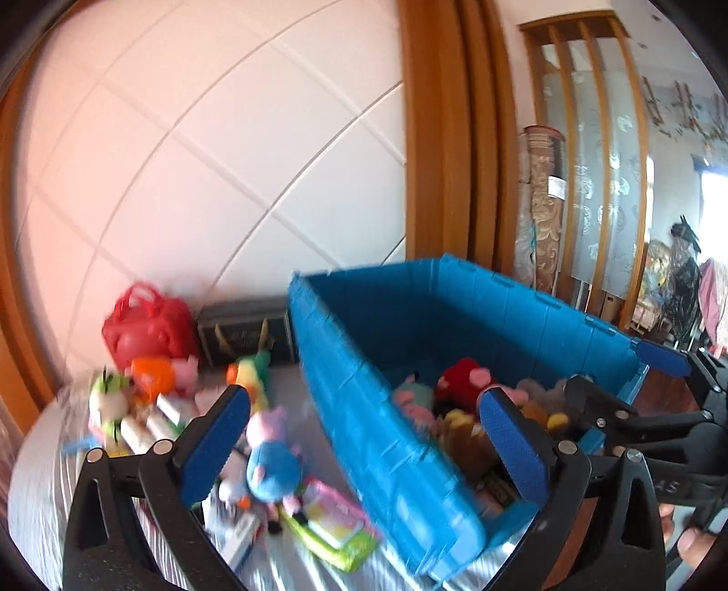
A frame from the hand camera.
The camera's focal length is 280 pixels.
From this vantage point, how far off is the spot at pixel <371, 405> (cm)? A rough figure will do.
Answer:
It's roughly 23 cm from the lens.
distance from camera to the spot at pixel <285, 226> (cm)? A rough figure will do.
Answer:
Approximately 80 cm.
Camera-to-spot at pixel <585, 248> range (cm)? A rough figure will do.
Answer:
About 106 cm from the camera.
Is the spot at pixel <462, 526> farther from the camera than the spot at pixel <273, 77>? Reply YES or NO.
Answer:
NO.
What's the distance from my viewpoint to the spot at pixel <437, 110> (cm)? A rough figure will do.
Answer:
72 cm or so.
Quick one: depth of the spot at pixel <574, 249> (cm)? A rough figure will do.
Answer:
Estimated at 113 cm.
